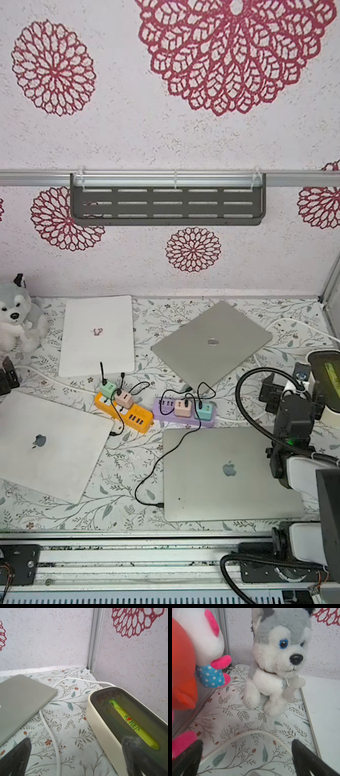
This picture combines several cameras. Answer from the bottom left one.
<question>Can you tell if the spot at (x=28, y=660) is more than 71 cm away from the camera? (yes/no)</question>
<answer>no</answer>
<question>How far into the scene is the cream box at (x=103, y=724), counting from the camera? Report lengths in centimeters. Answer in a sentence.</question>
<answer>The cream box at (x=103, y=724) appears at a camera distance of 18.4 cm.</answer>
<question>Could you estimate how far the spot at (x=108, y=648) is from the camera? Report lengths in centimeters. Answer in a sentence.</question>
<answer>The distance between the lens and the spot at (x=108, y=648) is 42.2 cm.</answer>
